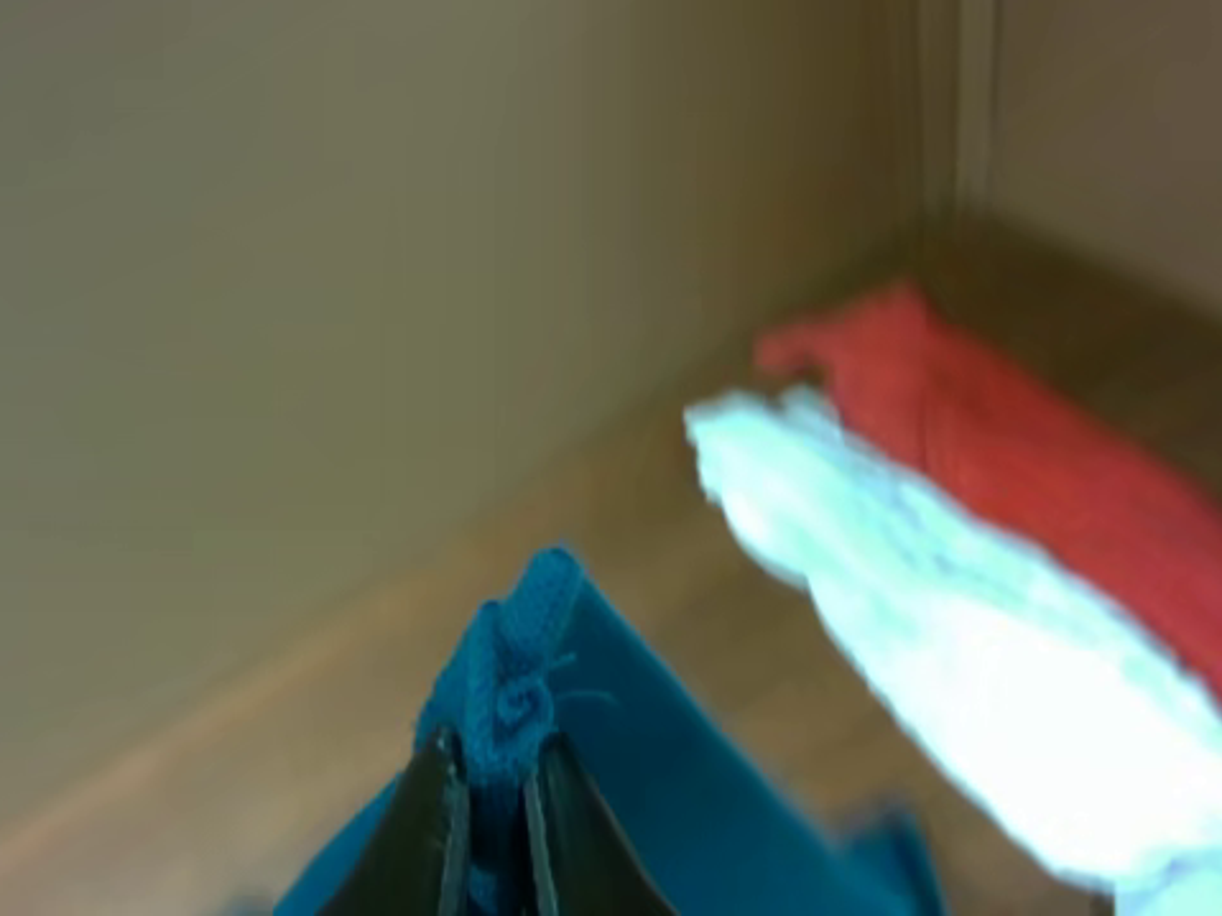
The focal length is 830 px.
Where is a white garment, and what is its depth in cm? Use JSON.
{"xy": [1162, 805], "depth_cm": 41.9}
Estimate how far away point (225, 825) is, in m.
0.679
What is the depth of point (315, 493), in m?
0.671
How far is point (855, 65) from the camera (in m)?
0.624
